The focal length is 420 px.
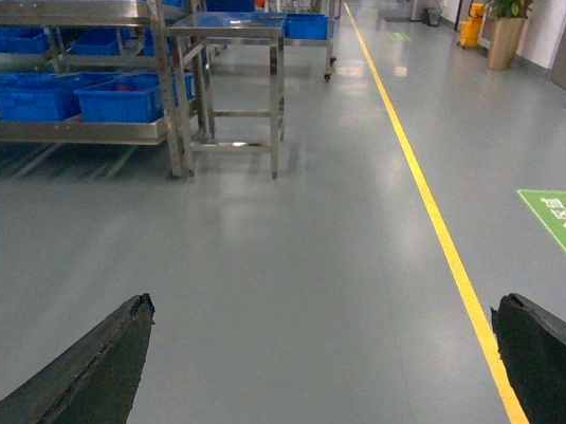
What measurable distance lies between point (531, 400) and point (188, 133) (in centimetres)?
230.0

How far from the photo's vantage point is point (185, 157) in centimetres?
233.0

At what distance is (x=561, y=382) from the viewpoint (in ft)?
0.264

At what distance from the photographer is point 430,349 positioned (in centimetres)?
135.4

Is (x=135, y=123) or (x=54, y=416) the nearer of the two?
(x=54, y=416)

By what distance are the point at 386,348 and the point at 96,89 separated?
1924 mm

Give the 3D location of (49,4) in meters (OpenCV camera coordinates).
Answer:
(-0.992, -0.882, 1.790)

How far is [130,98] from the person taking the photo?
203.2 centimetres

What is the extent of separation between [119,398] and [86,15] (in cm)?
208.8

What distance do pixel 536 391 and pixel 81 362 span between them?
0.088 metres

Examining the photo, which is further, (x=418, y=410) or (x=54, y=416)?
(x=418, y=410)

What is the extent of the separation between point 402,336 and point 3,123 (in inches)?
82.72

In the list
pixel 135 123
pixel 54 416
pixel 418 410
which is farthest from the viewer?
pixel 135 123

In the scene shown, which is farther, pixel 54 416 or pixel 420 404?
pixel 420 404

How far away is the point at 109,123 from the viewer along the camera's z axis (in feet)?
6.815

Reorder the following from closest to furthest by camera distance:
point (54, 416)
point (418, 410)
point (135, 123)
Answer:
point (54, 416) < point (418, 410) < point (135, 123)

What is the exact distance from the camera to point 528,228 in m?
1.954

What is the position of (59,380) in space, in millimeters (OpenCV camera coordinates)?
(-37, 28, 70)

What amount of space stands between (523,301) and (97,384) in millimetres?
91

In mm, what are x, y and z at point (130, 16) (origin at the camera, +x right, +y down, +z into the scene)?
(-646, -831, 1790)

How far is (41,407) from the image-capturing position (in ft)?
0.210

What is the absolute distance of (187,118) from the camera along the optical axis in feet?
7.322

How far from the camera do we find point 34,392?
2.65 inches
